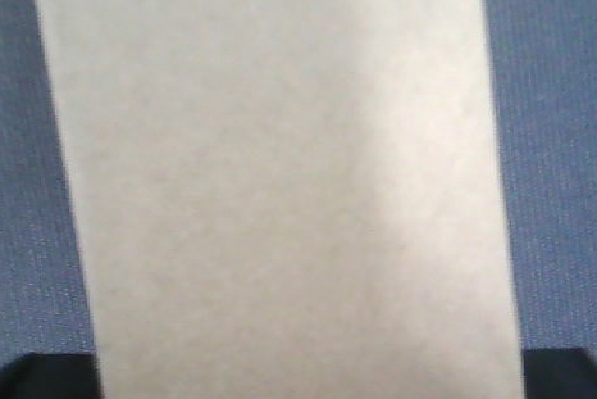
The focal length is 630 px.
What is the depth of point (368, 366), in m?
0.07
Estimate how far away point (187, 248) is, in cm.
7.4
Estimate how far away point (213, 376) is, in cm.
7.5
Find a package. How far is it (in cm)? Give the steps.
Location: (287, 212)
Opposite edges: (82, 259), (504, 214)
Apparent size = √((504 - 82)² + (259 - 214)²) = 424 px
Physical size ≈ 5.0 cm
Distance = focal length × physical size / apparent size = 630 × 5.0 / 424 = 7.4 cm
